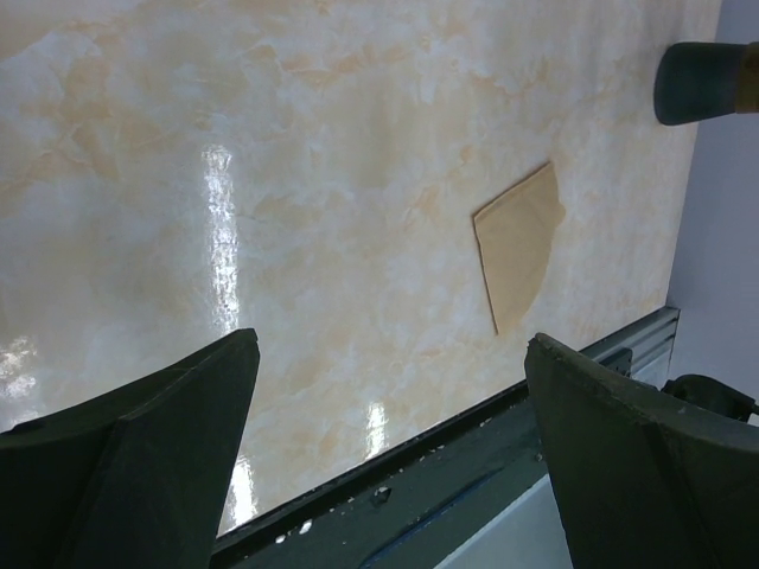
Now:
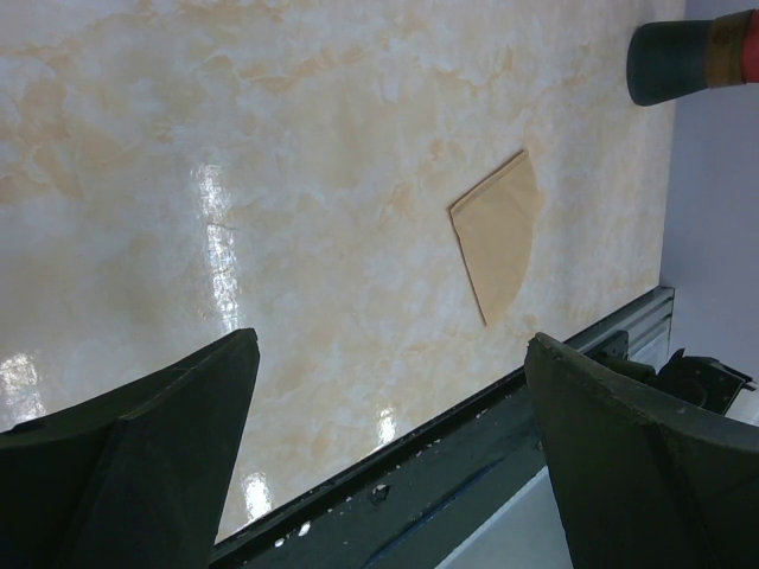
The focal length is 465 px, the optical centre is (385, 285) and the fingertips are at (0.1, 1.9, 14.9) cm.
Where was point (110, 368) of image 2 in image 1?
[131, 354]
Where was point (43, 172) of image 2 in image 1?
[81, 151]
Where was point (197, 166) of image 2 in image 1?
[232, 156]
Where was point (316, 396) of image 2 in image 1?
[328, 395]
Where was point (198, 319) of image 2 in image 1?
[221, 311]
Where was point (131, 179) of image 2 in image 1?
[166, 164]
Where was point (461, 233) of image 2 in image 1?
[482, 240]
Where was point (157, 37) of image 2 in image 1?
[204, 21]
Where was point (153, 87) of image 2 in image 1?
[197, 72]
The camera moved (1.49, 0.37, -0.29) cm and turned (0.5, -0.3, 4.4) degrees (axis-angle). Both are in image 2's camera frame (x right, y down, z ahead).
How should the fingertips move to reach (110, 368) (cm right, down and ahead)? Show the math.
Same point in image 1: (131, 354)
Lens distortion: small
Without the rotation = (131, 354) rotated by (-0.5, 0.3, -4.4) degrees = (140, 377)
Shift in x = 140 − 110 = 30 px
Pixels from centre = 140 − 385 = -245 px
Depth = (focal length × move right − pixels from centre × move ahead) / shift = (465 × 1.49 − (-245) × (-0.29)) / 30 = (692.85 − 71.05) / 30 = 621.8 / 30 = 20.7 cm
Right of the camera ≈ -12.4 cm
Down from the camera ≈ 3.7 cm
Offset = (right, down, depth) − fingertips = (-12.4, 3.7, 20.7) − (0.1, 1.9, 14.9) = (-12.5, 1.8, 5.8) cm
Between the fingers? no
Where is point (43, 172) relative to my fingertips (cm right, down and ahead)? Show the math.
Same point in image 1: (81, 151)
Lens distortion: small
Without the rotation = (81, 151) rotated by (-0.5, 0.3, -4.4) degrees = (76, 179)
Shift in x = 76 − 43 = 33 px
Pixels from centre = 76 − 385 = -309 px
Depth = (focal length × move right − pixels from centre × move ahead) / shift = (465 × 1.49 − (-309) × (-0.29)) / 33 = (692.85 − 89.61) / 33 = 603.24 / 33 = 18.3 cm
Right of the camera ≈ -13.7 cm
Down from the camera ≈ -4.5 cm
Offset = (right, down, depth) − fingertips = (-13.7, -4.5, 18.3) − (0.1, 1.9, 14.9) = (-13.8, -6.4, 3.4) cm
Between the fingers? no
